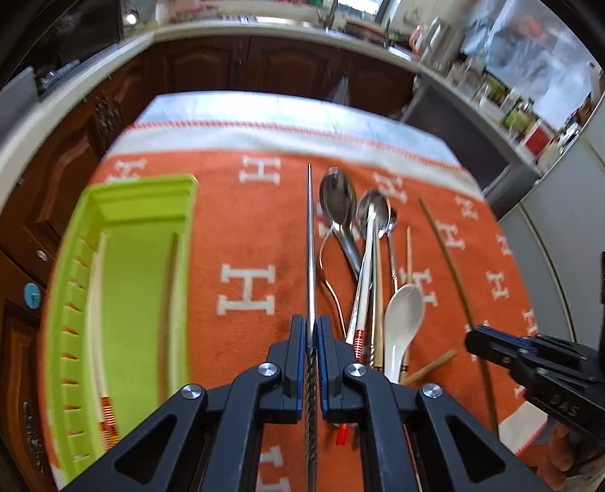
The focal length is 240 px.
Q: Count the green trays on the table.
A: There is one green tray on the table.
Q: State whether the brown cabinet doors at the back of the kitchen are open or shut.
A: The brown cabinet doors at the back are shut.
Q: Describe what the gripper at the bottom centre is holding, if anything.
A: The gripper is holding a thin, pointed metal stick upright between its black fingers.
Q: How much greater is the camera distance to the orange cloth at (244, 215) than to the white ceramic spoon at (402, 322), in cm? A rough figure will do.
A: The difference in camera distance, the orange cloth at (244, 215) minus the white ceramic spoon at (402, 322), is 4 cm.
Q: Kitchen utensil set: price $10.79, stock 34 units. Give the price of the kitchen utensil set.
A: $10.79
